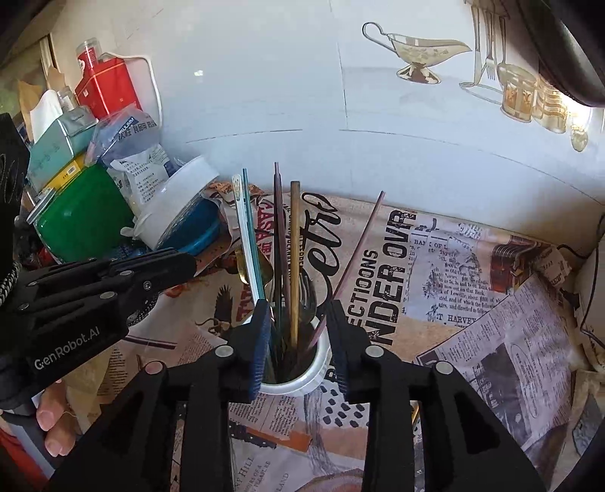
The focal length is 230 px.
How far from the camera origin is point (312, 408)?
230 millimetres

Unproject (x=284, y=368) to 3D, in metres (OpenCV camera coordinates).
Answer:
(-0.010, 0.110, 0.197)

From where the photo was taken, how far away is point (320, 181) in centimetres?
38.1

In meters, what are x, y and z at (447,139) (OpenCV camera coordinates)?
(0.204, -0.149, 0.240)

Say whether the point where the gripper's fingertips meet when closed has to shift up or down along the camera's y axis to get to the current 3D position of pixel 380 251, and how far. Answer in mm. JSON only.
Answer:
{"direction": "up", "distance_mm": 35}

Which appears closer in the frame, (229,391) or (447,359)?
(229,391)

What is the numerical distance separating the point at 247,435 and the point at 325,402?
107 millimetres

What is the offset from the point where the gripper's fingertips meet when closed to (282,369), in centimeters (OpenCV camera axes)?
(-1.4, 7.5, 6.8)

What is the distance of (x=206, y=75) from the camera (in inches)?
11.11

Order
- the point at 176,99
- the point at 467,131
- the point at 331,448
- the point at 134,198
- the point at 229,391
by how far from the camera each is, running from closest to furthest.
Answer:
1. the point at 229,391
2. the point at 331,448
3. the point at 467,131
4. the point at 134,198
5. the point at 176,99

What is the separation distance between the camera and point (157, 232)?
31.1 centimetres

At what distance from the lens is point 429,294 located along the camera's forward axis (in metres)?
0.295

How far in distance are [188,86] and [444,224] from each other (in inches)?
19.09

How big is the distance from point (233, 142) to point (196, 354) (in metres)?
0.357

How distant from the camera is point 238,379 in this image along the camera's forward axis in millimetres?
70

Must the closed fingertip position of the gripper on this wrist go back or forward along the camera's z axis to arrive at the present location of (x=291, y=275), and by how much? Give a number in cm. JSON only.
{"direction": "forward", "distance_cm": 5.9}

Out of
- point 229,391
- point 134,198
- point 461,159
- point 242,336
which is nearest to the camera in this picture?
point 229,391

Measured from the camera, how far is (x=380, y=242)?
1.221 feet

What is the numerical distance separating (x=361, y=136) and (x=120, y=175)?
0.380 m

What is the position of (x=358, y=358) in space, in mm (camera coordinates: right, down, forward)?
(23, 40, 77)

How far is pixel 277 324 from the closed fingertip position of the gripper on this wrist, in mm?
88

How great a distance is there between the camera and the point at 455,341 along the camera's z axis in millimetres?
241

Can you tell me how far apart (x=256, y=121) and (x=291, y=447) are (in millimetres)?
460

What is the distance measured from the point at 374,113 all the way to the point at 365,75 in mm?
55

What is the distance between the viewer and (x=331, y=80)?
9.63 inches

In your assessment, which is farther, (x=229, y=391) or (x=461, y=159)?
(x=461, y=159)

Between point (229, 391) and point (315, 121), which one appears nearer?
point (229, 391)
